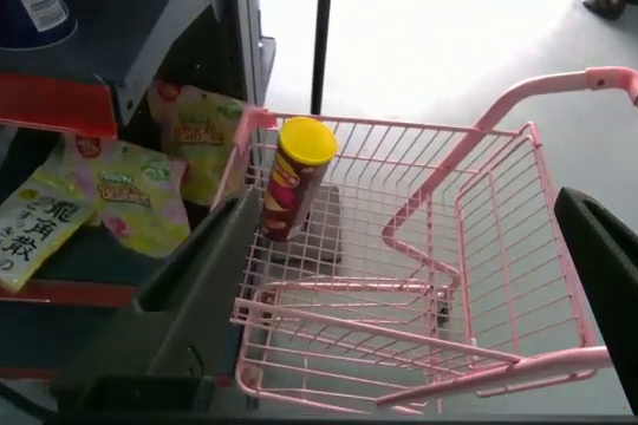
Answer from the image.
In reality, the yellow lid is seven centimetres wide.
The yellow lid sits forty-six centimetres from the camera.
